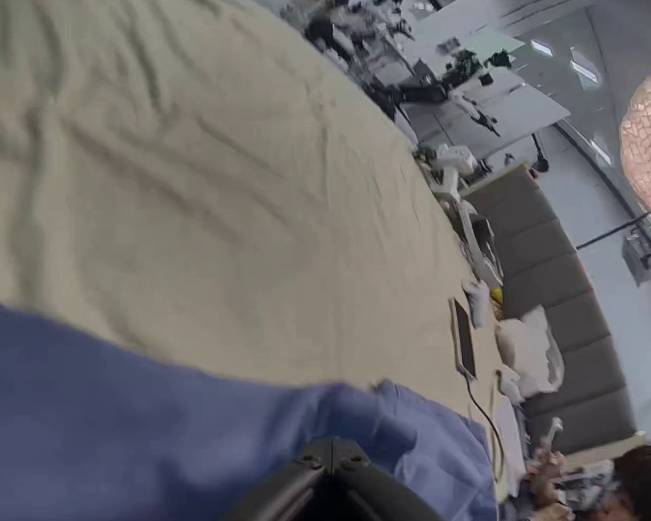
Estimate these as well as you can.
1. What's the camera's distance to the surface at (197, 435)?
About 112 mm.
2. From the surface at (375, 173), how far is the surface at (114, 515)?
About 531 mm.
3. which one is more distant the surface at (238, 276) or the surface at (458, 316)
The surface at (458, 316).
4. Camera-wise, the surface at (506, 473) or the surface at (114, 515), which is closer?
The surface at (114, 515).
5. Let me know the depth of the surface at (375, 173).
About 508 mm.
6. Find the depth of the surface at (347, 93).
About 705 mm.
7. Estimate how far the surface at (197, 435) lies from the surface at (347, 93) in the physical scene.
About 787 mm.
